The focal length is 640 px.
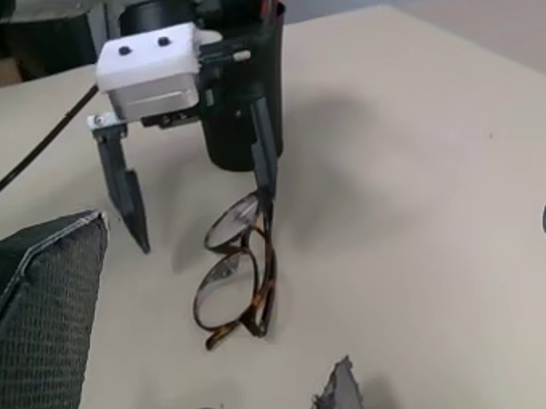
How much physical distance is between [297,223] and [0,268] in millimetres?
351

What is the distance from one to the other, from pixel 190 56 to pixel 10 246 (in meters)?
0.248

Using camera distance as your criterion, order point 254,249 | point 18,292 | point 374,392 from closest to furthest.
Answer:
point 18,292 < point 374,392 < point 254,249

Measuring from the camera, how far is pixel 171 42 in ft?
1.055

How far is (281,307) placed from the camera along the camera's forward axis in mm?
357

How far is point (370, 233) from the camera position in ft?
1.337

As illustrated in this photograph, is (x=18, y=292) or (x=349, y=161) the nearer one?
(x=18, y=292)

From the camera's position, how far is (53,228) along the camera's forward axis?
0.087 metres

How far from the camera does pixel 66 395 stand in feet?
0.270

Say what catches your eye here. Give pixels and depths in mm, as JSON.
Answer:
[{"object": "black cup", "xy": [240, 103], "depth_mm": 355}]

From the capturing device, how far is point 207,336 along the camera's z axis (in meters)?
0.344

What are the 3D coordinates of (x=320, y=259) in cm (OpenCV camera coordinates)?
(2.9, 3.4, 38.9)

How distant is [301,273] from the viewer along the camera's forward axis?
14.97 inches

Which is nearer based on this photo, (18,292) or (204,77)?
(18,292)

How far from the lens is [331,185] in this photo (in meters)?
0.459

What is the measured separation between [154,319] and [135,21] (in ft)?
0.545

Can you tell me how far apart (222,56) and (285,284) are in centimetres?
13.6

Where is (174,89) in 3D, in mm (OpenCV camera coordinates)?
(-50, -59, 323)
